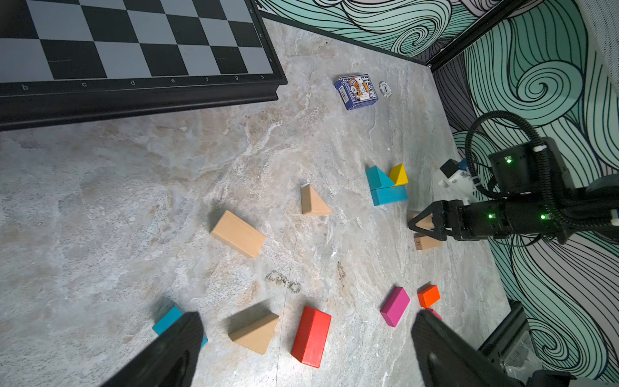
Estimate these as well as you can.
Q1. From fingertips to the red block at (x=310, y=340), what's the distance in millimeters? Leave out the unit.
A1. 214

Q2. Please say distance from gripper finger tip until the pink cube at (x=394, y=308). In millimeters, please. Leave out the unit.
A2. 338

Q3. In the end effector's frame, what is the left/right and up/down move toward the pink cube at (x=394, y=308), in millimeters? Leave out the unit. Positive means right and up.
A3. (152, -237)

